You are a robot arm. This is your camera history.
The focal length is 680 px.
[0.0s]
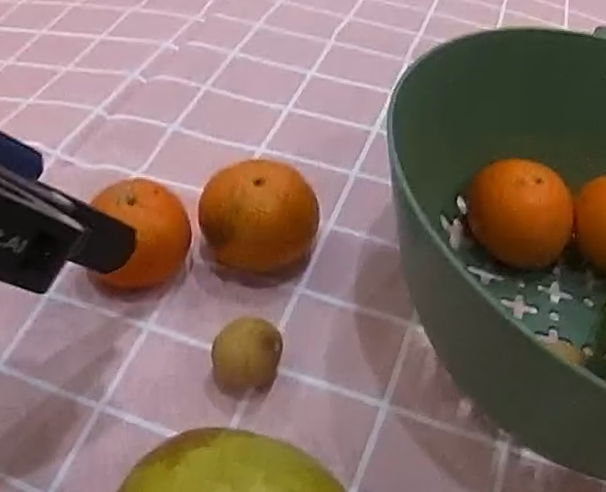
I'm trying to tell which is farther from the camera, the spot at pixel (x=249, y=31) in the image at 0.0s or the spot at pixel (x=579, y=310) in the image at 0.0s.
The spot at pixel (x=249, y=31) in the image at 0.0s.

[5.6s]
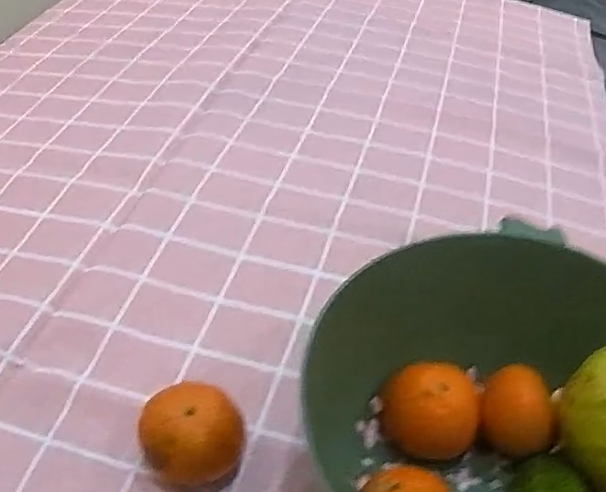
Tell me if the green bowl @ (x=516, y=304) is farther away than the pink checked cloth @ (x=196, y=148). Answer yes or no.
No.

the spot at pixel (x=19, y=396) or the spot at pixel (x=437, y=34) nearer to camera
The spot at pixel (x=19, y=396).

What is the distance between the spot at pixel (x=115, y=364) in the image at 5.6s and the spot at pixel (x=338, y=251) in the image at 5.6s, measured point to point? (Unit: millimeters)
Approx. 153 millimetres.

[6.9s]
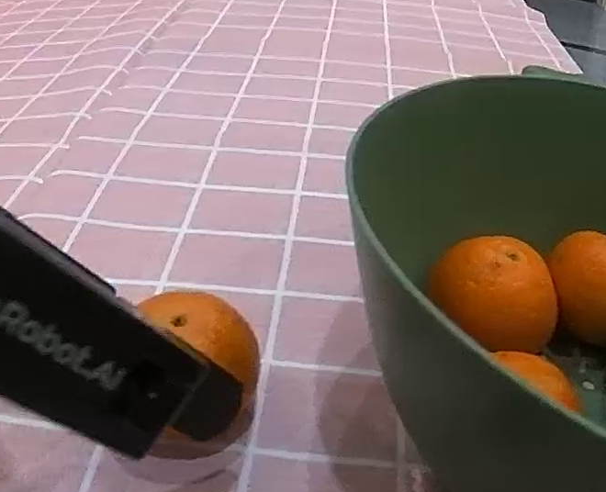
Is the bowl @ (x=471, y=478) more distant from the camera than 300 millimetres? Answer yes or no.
No.

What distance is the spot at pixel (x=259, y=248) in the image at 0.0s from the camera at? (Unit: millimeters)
Approx. 255 millimetres.

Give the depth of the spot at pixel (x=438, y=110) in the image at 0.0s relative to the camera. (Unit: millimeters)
Approx. 261 millimetres.

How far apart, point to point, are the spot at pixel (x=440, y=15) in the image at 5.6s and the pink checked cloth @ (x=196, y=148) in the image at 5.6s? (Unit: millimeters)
Approx. 396 millimetres.

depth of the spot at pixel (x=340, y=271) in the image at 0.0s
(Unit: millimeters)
Approx. 280 millimetres.

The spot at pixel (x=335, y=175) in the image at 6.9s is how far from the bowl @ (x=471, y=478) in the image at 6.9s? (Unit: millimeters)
Approx. 215 millimetres.

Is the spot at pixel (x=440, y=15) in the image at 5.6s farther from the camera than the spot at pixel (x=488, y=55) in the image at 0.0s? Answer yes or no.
Yes.

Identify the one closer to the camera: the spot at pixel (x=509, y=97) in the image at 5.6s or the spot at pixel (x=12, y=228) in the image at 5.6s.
The spot at pixel (x=12, y=228) in the image at 5.6s.

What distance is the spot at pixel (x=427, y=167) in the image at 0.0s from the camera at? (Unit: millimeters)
Approx. 266 millimetres.

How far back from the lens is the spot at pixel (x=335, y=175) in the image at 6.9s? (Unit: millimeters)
Approx. 344 millimetres.

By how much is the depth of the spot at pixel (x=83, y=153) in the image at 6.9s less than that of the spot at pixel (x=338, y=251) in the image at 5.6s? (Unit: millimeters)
65 millimetres.

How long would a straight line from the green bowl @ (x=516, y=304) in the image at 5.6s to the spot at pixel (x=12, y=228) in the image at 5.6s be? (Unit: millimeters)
Approx. 312 millimetres.

